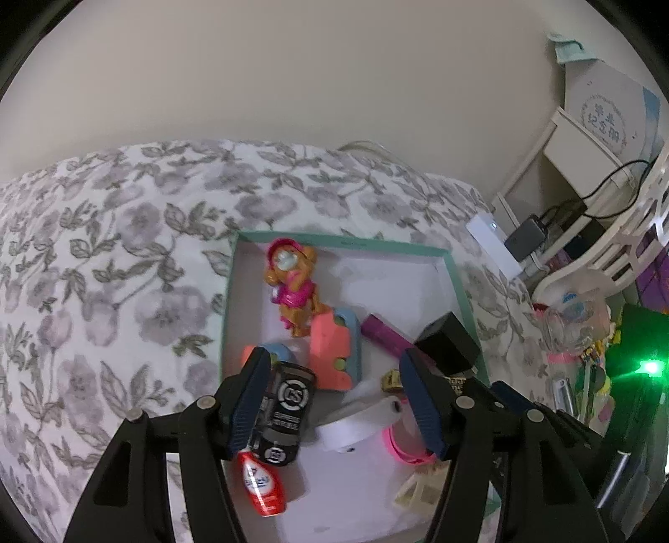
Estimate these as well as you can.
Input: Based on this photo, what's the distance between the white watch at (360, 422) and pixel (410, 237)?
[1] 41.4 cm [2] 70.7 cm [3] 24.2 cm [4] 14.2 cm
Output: 3
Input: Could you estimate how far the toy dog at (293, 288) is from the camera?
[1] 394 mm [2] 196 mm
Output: 2
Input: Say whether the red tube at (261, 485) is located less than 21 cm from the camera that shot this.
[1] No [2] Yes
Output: 2
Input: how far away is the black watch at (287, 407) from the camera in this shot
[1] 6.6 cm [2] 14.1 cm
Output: 2
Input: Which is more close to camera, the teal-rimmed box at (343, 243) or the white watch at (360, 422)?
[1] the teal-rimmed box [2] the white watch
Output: 2
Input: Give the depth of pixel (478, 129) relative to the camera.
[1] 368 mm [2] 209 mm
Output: 1
